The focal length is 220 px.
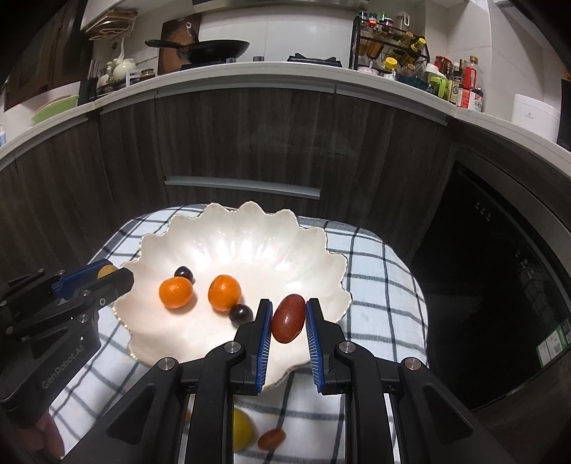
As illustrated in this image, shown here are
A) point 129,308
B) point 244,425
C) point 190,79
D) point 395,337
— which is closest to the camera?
point 244,425

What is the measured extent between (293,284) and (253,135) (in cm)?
49.5

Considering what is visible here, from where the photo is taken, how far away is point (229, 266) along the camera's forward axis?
330 mm

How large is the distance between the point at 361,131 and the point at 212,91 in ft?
1.497

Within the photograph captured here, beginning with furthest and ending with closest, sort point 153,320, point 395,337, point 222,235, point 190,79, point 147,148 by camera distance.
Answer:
point 147,148, point 190,79, point 222,235, point 395,337, point 153,320

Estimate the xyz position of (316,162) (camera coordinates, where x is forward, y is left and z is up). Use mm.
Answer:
(629, -83, 251)

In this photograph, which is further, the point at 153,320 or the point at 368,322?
the point at 368,322

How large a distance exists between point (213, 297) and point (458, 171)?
0.690 metres

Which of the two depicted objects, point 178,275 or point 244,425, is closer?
point 244,425

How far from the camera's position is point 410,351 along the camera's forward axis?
22.9 cm

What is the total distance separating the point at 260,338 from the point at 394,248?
2.678 feet

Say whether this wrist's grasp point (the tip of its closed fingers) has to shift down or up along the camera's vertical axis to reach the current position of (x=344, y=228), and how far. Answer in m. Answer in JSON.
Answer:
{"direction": "up", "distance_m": 0.070}

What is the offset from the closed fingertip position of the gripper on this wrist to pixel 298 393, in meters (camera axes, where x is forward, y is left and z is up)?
(0.067, -0.009, -0.120)

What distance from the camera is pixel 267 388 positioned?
0.472 feet

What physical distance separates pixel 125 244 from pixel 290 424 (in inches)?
16.05

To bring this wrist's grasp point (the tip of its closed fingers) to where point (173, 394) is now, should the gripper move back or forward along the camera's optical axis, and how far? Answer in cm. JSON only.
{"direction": "back", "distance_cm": 8.2}

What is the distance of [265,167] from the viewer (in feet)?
2.166

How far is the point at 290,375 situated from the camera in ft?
0.699

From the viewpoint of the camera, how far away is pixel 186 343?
0.726ft

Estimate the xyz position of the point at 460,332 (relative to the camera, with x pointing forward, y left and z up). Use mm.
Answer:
(410, -449, -225)

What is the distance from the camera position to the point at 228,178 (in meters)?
0.701

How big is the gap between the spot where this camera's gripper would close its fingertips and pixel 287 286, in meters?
0.179

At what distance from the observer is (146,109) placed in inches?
21.48

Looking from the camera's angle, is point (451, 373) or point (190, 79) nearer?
point (451, 373)

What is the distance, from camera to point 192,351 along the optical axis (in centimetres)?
21.5

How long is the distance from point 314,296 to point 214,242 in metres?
0.178

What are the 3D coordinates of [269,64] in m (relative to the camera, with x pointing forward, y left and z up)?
(0.433, 0.050, 0.479)
